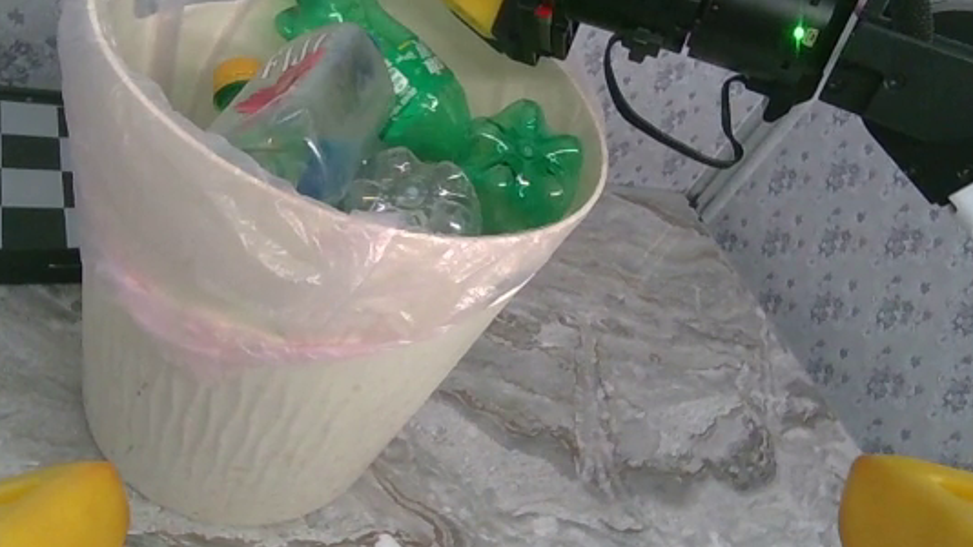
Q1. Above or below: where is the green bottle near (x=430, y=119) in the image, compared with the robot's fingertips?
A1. above

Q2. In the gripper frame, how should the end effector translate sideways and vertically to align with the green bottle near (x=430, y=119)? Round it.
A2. left 3 cm / down 5 cm

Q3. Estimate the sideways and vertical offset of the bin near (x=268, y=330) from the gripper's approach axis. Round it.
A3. left 9 cm / down 9 cm

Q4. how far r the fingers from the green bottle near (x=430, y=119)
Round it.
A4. roughly 34 cm

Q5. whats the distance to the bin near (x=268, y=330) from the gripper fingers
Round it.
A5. roughly 22 cm

